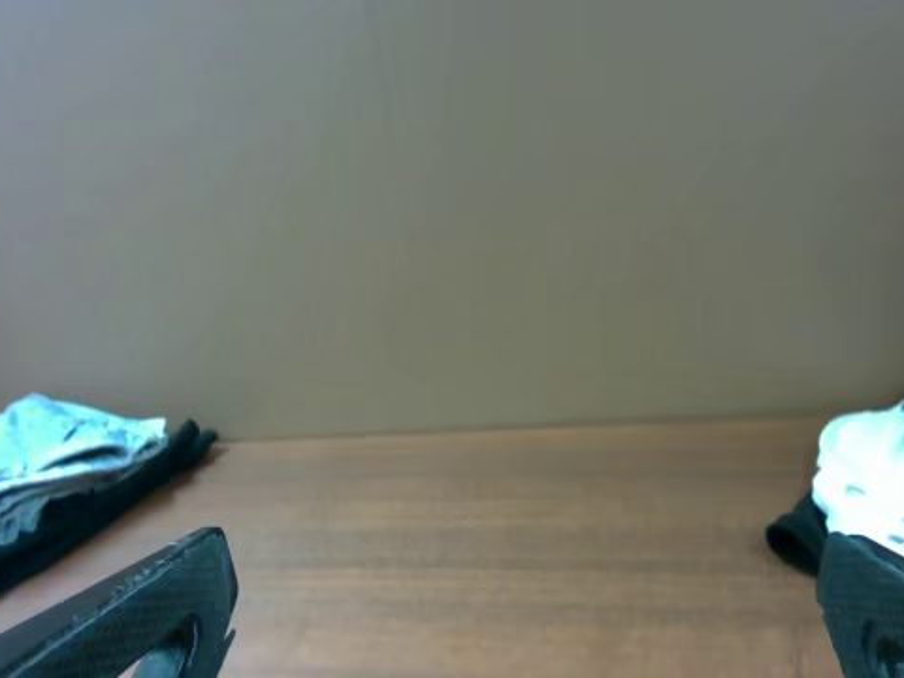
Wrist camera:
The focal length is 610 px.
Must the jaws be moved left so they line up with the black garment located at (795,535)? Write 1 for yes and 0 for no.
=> 0
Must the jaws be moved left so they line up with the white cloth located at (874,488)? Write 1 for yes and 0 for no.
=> 0
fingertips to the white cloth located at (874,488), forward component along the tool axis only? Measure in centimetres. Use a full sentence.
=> Depth-wise, along the approach, the white cloth located at (874,488) lies in front of the fingers by 29.0 centimetres.
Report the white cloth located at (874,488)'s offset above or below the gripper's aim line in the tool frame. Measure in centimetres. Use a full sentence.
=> The up/down move of the end effector in its own frame that lines it up with the white cloth located at (874,488) is 21.5 centimetres down.
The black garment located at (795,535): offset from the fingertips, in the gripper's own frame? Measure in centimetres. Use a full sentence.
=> The fingertips will meet the black garment located at (795,535) after a gripper-frame move of 17.1 centimetres right, 22.1 centimetres down and 24.7 centimetres forward.
